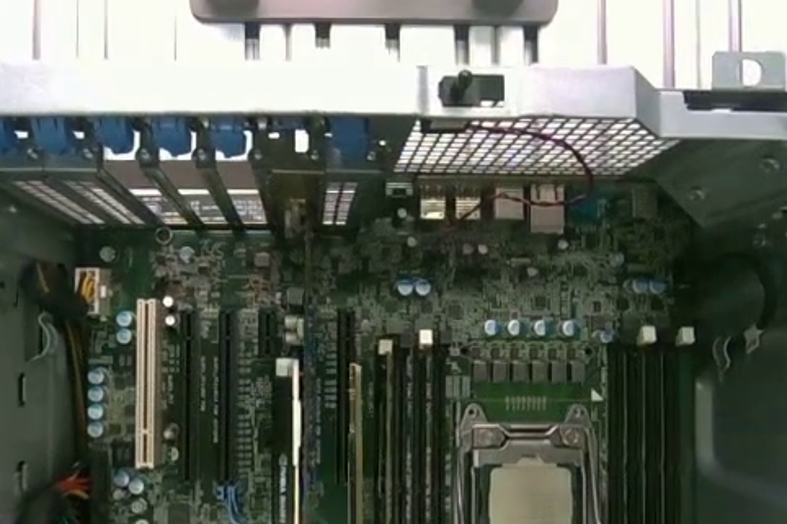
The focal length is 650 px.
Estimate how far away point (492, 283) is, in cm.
34.3
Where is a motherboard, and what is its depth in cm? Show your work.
Position in the image: (443, 387)
Opposite edges: (90, 444), (687, 433)
Size in the image = sqrt((687 - 90)^2 + (444 - 433)^2) = 597 px
Physical size: about 31.5 cm
Depth = focal length * physical size / size in the image = 650 * 31.5 / 597 = 34.3 cm
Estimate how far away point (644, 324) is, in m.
0.34
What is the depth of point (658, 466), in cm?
33.9
